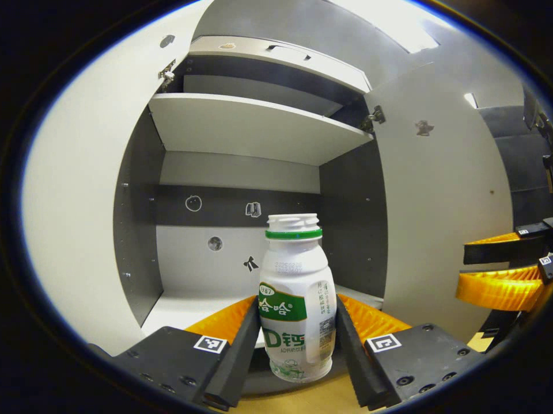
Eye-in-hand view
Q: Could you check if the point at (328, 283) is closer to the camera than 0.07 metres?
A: No
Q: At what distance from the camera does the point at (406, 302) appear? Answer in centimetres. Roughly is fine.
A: 25 centimetres from the camera.
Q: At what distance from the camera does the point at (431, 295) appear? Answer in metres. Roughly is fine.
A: Around 0.20 metres.
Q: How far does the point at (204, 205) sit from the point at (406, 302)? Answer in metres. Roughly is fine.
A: Close to 0.54 metres.
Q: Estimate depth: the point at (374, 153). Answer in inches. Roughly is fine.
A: Approximately 15 inches.
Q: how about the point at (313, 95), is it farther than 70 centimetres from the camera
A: No
